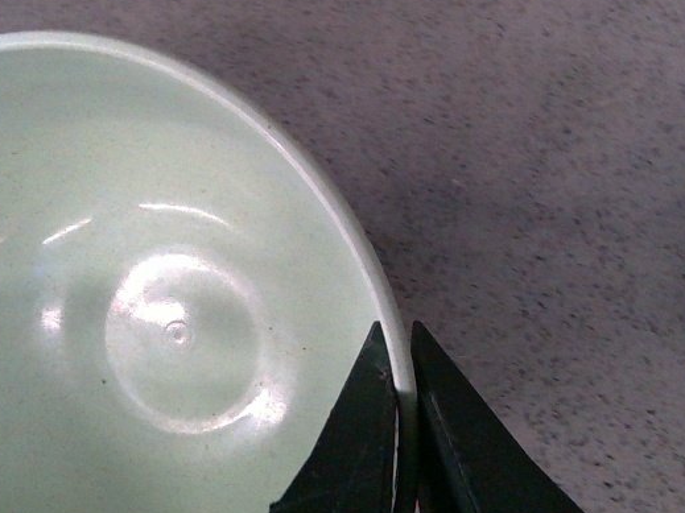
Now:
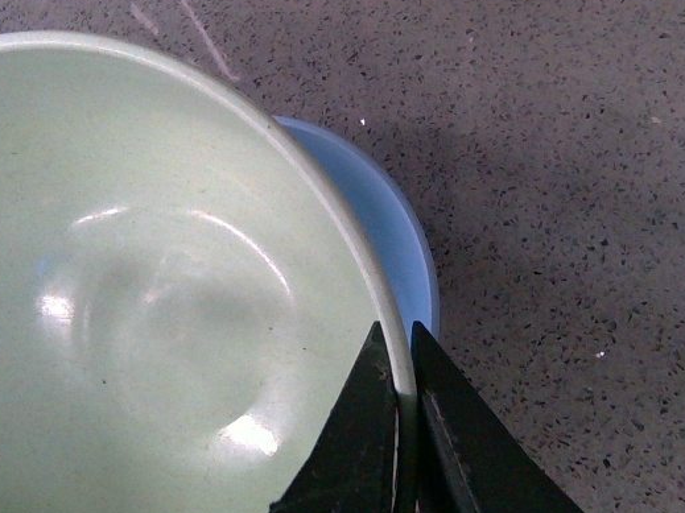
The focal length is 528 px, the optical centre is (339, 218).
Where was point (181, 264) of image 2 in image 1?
moved
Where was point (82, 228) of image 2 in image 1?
moved
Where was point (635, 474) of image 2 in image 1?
hidden
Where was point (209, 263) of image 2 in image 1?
moved
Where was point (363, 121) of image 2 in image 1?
hidden
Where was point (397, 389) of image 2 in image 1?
on the gripper
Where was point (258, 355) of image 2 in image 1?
moved
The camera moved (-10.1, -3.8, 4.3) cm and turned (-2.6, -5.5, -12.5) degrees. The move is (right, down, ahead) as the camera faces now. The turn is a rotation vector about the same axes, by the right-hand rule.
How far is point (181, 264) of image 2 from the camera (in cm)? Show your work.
Match in image 1: it moved, so can't triangulate
Estimated depth: about 13.8 cm
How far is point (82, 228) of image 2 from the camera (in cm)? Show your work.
Match in image 1: it moved, so can't triangulate
Estimated depth: about 14.0 cm
